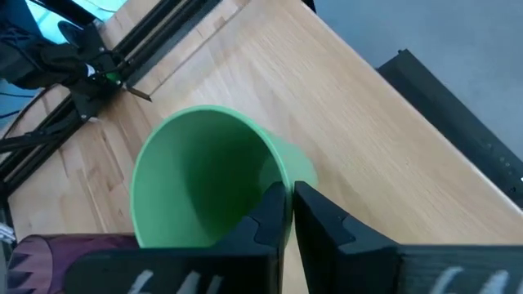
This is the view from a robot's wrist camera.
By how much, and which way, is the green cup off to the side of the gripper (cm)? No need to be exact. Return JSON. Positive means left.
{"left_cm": 4}
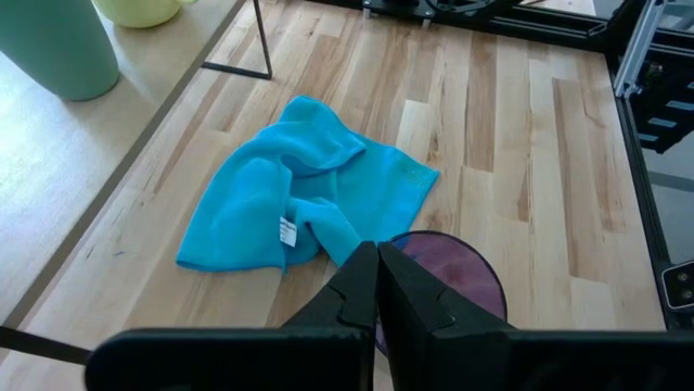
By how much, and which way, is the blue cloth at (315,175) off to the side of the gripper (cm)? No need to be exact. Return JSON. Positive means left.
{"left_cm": 5}
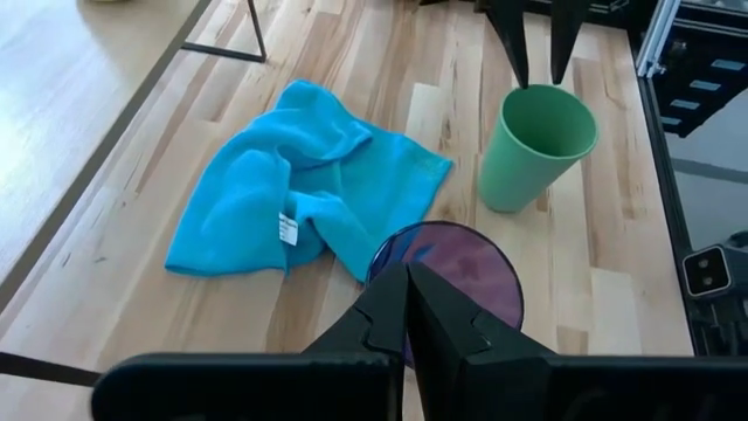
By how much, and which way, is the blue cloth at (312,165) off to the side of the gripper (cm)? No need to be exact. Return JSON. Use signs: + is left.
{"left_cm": 8}
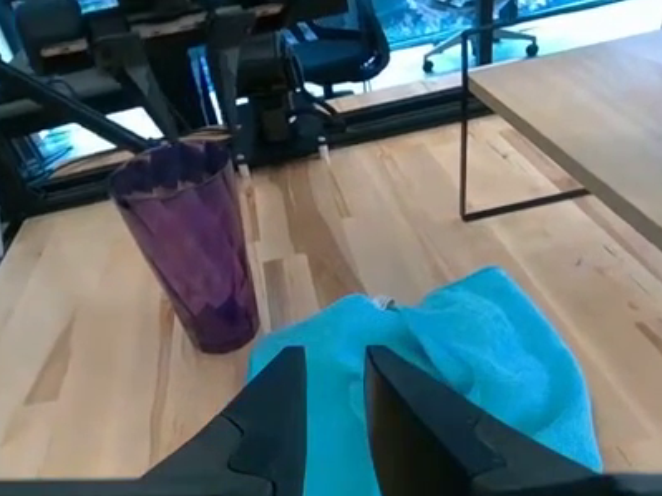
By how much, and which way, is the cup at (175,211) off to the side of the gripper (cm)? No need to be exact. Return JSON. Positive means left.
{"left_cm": 9}
